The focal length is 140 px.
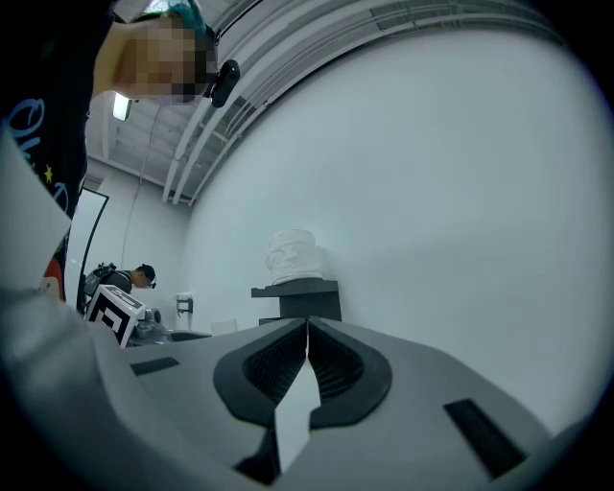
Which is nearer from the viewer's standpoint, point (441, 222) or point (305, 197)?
point (441, 222)

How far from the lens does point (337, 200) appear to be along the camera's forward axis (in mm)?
338

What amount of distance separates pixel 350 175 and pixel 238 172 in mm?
884

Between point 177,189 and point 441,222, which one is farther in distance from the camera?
point 177,189

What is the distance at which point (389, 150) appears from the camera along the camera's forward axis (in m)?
0.279

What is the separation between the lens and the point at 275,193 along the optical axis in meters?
0.512

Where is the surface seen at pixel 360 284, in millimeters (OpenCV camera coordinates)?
(99, 75, 258)

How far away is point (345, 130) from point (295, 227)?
0.349 meters

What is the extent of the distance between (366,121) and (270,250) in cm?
46.3

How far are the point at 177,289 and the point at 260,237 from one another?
6.246ft

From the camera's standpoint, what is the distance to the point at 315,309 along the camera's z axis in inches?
11.51

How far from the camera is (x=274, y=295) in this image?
0.824 ft

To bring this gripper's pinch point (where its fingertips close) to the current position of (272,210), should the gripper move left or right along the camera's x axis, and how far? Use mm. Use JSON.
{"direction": "left", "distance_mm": 115}

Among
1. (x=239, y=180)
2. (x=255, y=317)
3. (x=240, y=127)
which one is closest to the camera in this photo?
(x=255, y=317)

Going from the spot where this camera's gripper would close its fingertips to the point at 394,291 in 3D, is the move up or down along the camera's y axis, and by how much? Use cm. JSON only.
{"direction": "down", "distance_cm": 2.6}

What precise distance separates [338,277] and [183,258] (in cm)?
201.9

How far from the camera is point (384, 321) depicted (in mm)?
214

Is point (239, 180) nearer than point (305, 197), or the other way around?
point (305, 197)

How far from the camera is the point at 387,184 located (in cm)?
27.0

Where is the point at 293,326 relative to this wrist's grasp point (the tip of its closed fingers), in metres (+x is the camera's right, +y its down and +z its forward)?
(-0.004, 0.006, -0.010)

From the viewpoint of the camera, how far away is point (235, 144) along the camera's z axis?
4.155 feet

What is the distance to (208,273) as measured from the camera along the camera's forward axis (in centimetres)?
75.3

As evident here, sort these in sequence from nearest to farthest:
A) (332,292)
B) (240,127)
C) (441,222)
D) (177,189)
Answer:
1. (441,222)
2. (332,292)
3. (240,127)
4. (177,189)

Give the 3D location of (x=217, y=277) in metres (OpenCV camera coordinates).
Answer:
(-0.459, 0.167, 0.658)

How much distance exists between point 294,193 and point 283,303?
0.329 metres

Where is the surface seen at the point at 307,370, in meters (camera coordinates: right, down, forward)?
(0.000, 0.284, 0.266)

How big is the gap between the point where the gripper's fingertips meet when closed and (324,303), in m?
0.196
